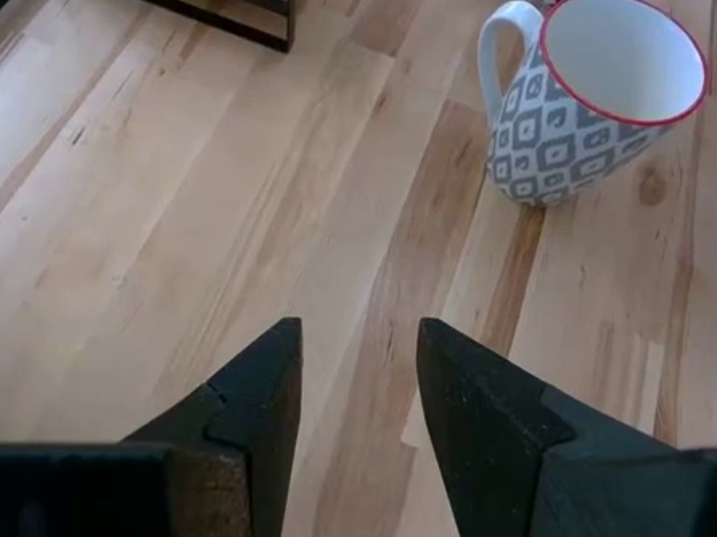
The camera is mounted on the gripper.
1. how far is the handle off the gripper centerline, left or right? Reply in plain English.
9.4 centimeters to the right to line up with the handle.
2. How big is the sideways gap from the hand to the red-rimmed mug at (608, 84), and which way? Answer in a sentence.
It comes to 15.3 centimeters to the right.
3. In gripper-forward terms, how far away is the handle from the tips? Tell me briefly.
Looks like 20.5 centimeters.
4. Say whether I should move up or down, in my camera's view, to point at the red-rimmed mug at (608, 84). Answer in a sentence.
Go up to aim at the red-rimmed mug at (608, 84).
